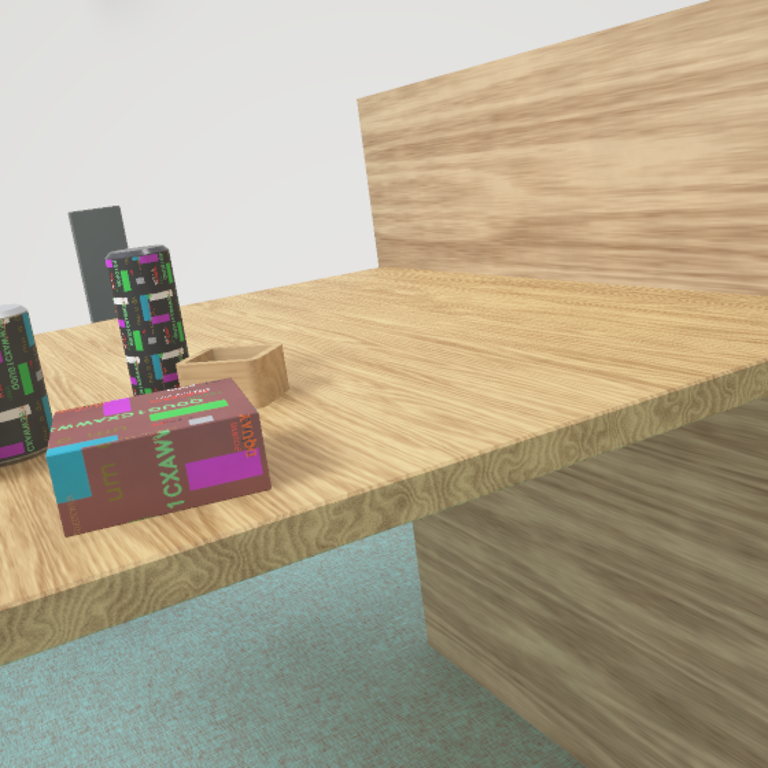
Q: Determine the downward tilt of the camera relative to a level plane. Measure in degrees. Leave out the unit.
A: 14
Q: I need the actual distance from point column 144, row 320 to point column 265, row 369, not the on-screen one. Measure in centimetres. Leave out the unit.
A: 11.3
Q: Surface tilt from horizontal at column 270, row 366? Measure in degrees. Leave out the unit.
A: 90
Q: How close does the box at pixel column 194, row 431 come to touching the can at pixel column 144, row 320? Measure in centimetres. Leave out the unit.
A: 15.5
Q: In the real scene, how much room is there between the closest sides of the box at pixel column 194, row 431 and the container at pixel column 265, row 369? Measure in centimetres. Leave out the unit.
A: 9.1
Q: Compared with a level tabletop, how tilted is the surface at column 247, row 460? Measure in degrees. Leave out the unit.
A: 90
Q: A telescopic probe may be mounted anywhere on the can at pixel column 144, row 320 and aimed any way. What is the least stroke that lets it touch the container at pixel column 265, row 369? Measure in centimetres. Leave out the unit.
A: 1.1
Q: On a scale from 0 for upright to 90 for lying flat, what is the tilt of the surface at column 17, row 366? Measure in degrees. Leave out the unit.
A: 0
